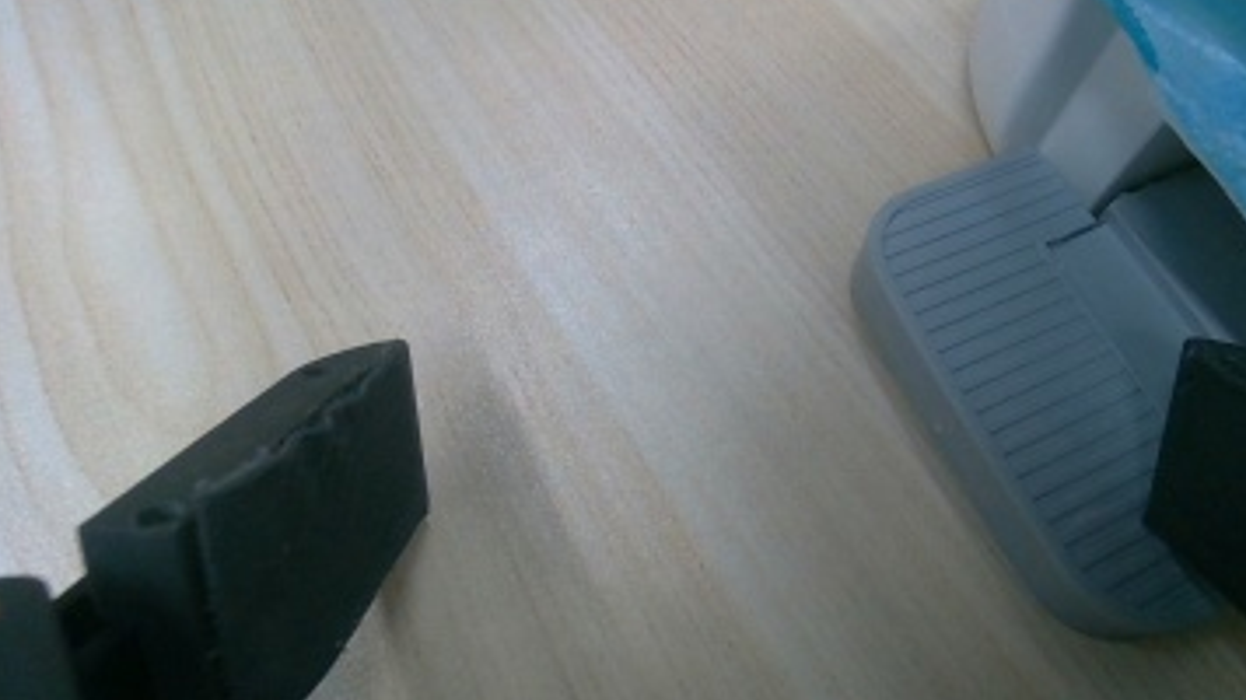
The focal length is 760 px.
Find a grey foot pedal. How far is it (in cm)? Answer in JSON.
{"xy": [1037, 400], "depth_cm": 10.1}
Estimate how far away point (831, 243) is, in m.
0.126
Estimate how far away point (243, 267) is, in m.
0.112
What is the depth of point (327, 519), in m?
0.067
